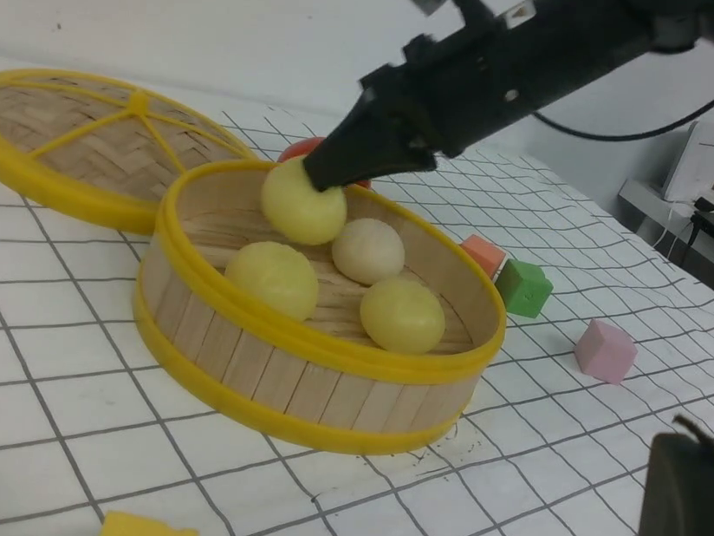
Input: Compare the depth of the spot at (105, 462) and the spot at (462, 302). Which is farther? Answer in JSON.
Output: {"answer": "spot at (462, 302)"}
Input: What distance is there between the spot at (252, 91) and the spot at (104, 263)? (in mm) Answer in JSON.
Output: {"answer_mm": 417}
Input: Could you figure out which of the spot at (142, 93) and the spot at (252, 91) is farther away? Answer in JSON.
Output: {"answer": "spot at (252, 91)"}
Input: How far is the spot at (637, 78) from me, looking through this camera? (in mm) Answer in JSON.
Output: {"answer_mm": 1279}
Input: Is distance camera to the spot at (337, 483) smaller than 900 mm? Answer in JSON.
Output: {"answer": true}
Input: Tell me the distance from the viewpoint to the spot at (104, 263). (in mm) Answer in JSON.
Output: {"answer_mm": 493}
